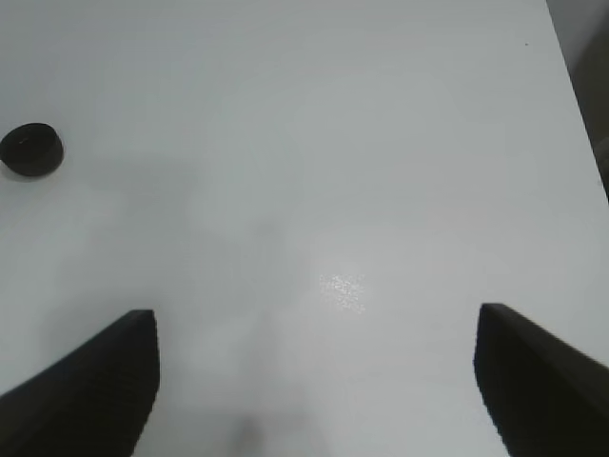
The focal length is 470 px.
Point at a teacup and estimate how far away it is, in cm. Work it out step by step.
Location: (33, 151)
Edges: (31, 123), (31, 178)
Apparent size = 178 - 123 = 55 px
Actual size ~ 4.9 cm
Distance = focal length * actual size / apparent size = 470 * 4.9 / 55 = 41.9 cm
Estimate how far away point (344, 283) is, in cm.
37.2
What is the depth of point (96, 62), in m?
0.472
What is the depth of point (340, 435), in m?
0.320
